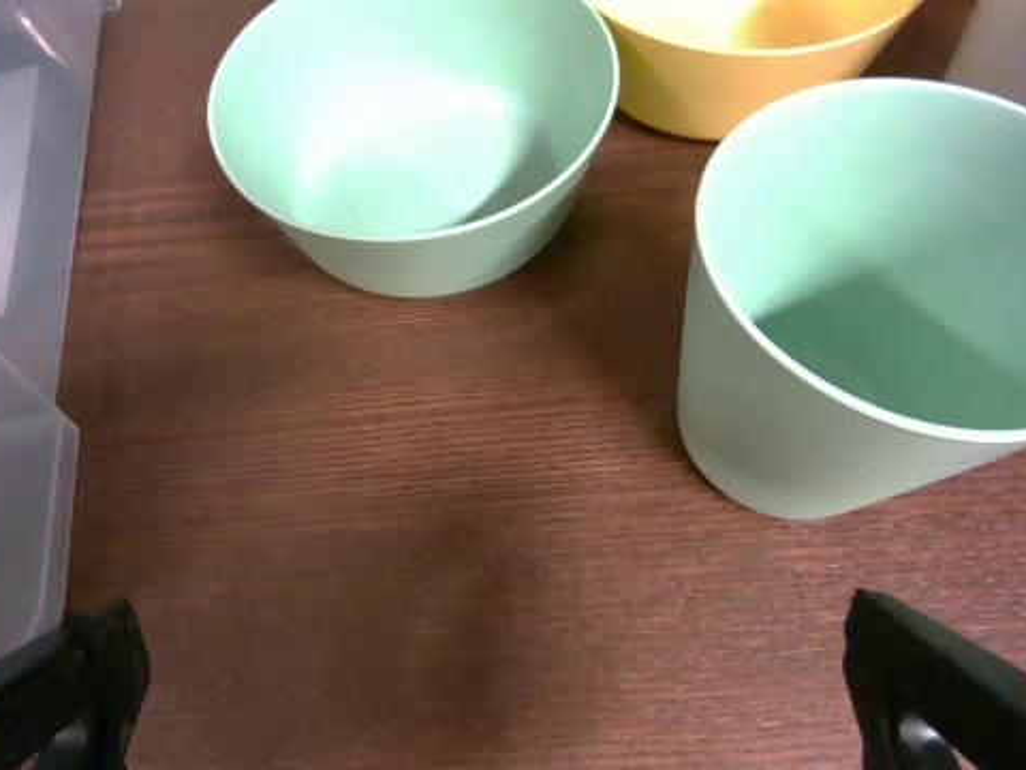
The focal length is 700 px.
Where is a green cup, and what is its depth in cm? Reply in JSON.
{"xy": [926, 321], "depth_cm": 16.6}
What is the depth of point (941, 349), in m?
0.164
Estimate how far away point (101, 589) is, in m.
0.189
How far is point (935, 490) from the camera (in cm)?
18.1
